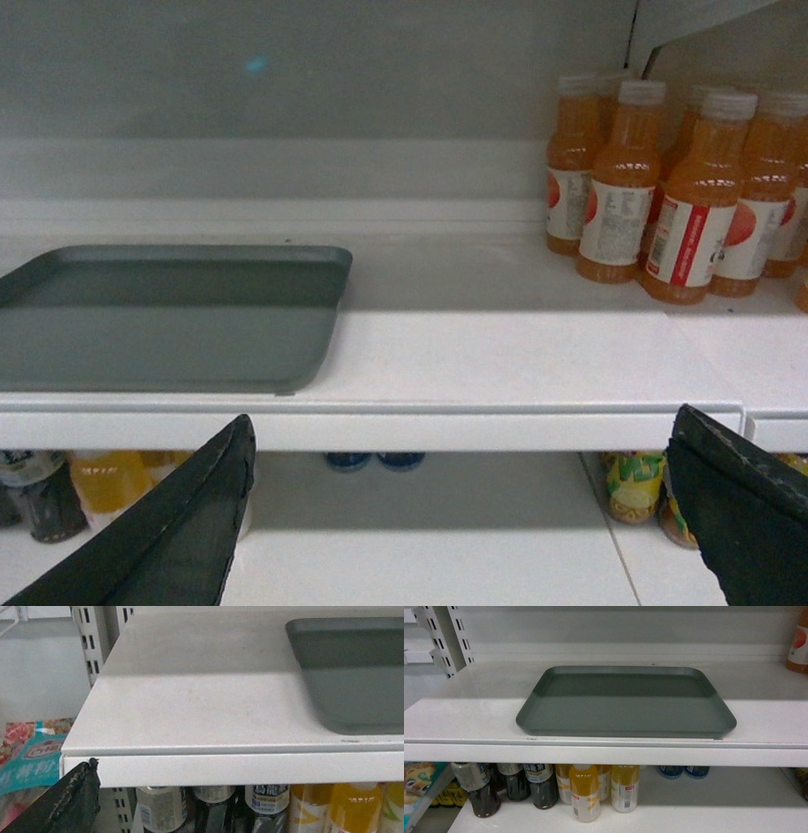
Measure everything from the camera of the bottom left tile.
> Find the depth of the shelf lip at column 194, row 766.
36.3 cm, roughly.
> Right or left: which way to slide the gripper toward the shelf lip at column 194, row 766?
Hmm, left.
